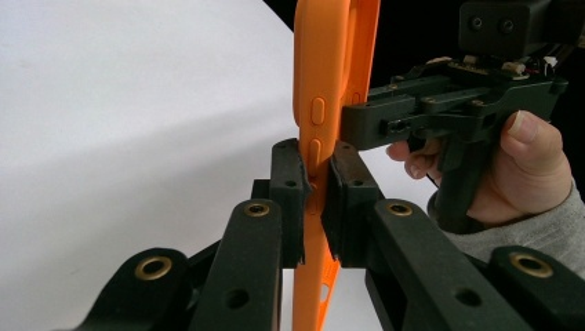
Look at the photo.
I'd like the distance from the camera to the spot at pixel (x=146, y=240). Answer in millimetres. roughly 195 mm
Depth estimate for the spot at pixel (x=46, y=215), please. Answer in millimetres. roughly 171 mm
Can you tell how far the spot at pixel (x=446, y=188) is from the camera, in millimetres? roughly 222 mm
How far do you reckon the spot at pixel (x=553, y=61) is from the spot at pixel (x=66, y=181), in millimetres? roughly 305 mm
What's the depth of the spot at pixel (x=66, y=181) in this frame, in millimetres? roughly 188 mm
Estimate how far from the lens the spot at pixel (x=407, y=159) is. Answer in millimetres. roughly 211 mm
Find the real distance, not the image one, between the spot at pixel (x=100, y=197) and the spot at pixel (x=46, y=215). Answer in millimetres. roughly 29 mm
how far away is the spot at pixel (x=553, y=61) from the camera in this shot
Answer in millimetres. roughly 175 mm
